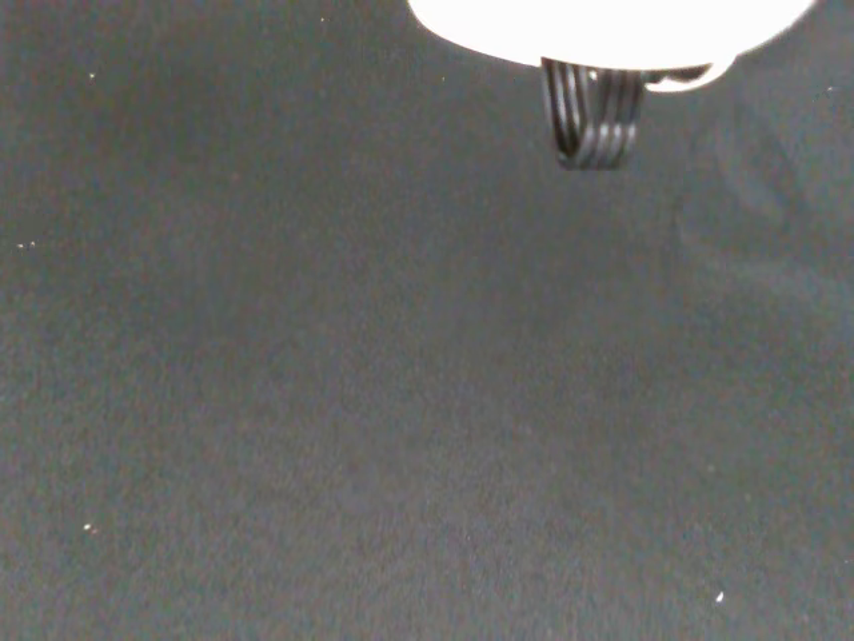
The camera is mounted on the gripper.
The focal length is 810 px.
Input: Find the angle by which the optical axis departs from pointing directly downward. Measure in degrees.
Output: around 3 degrees
